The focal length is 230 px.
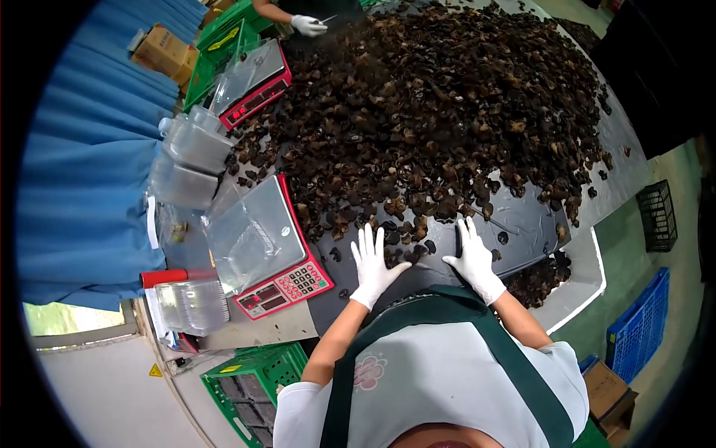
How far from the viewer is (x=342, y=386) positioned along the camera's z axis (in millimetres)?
228

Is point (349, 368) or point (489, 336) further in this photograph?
point (349, 368)

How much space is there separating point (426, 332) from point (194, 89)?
4.954 feet

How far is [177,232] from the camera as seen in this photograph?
0.664 meters

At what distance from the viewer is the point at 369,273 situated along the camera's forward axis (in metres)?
0.515

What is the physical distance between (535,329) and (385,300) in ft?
1.121

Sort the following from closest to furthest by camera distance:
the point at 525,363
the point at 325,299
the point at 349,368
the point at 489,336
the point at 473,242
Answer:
the point at 525,363 < the point at 489,336 < the point at 349,368 < the point at 473,242 < the point at 325,299

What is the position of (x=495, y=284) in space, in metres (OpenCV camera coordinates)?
(0.256, 0.108, 0.395)

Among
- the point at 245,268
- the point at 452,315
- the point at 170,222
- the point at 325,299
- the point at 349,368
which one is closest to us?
the point at 349,368

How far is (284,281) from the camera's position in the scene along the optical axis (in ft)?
1.718

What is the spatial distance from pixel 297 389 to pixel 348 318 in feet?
0.669

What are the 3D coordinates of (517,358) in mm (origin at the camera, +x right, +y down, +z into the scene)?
(170, 144, 185)

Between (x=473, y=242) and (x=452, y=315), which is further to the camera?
(x=473, y=242)

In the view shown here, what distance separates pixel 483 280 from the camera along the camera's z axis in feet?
1.316

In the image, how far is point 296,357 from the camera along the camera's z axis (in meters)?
0.680

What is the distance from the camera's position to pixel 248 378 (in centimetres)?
55.7

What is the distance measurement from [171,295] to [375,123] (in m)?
0.800

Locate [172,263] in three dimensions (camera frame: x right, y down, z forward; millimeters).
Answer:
(-895, 155, 772)

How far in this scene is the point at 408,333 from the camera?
10.52 inches

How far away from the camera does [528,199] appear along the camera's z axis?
466 mm

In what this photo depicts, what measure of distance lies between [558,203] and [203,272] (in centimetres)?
125.1

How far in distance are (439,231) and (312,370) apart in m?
0.403

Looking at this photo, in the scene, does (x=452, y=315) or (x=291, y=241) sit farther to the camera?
(x=291, y=241)
